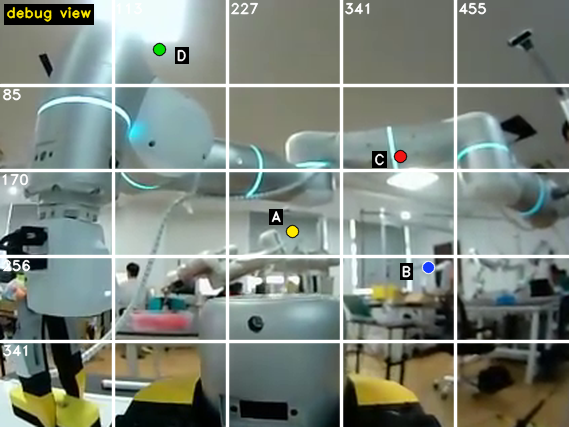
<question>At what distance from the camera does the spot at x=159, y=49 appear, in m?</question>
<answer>1.8 meters.</answer>
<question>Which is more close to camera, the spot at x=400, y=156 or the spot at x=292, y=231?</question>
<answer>The spot at x=400, y=156.</answer>
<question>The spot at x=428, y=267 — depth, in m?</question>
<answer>4.9 meters.</answer>
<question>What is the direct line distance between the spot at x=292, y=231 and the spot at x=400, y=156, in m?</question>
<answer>4.8 meters.</answer>
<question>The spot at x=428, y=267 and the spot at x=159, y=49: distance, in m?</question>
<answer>5.3 meters.</answer>
